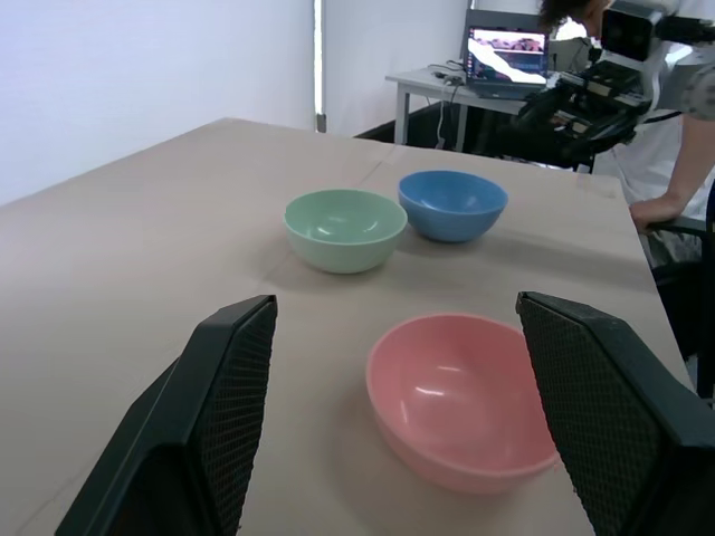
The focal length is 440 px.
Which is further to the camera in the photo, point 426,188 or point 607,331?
point 426,188

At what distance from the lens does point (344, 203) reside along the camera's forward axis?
52.6 cm

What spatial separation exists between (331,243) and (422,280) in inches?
4.22

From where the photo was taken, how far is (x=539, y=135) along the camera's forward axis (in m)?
0.382

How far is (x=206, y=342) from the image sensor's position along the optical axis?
7.3 cm

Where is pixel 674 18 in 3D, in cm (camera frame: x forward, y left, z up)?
(33.4, -24.3, 19.4)

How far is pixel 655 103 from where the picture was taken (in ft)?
1.196

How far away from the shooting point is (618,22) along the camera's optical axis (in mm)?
351

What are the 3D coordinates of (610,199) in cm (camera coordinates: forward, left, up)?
(68.5, -39.6, 11.1)

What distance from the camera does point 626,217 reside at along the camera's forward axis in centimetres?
61.6

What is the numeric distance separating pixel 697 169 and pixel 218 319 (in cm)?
106.6

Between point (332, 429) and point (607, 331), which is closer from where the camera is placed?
point (607, 331)

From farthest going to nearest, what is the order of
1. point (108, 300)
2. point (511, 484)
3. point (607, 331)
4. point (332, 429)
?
point (108, 300), point (332, 429), point (511, 484), point (607, 331)

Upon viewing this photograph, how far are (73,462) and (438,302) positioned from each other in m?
0.317

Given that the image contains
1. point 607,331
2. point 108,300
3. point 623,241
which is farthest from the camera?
point 623,241

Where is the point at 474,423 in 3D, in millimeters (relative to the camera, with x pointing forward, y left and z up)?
(310, -82, -109)

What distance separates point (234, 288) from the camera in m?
0.445

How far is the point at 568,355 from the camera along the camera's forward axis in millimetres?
81

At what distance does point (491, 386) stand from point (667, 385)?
27.9cm

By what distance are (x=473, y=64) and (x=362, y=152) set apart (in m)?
0.936

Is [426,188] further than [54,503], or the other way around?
[426,188]

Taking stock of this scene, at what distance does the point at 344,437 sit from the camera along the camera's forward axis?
0.299 m
